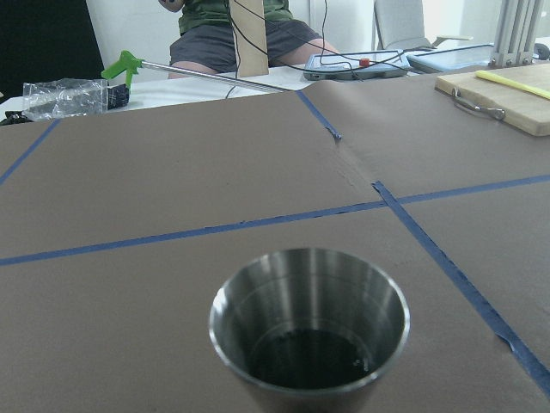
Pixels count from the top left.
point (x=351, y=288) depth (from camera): 5 inches
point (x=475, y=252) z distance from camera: 12 inches
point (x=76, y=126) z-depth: 24 inches
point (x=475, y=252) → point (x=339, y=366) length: 8 inches
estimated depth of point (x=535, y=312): 9 inches
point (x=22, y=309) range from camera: 11 inches
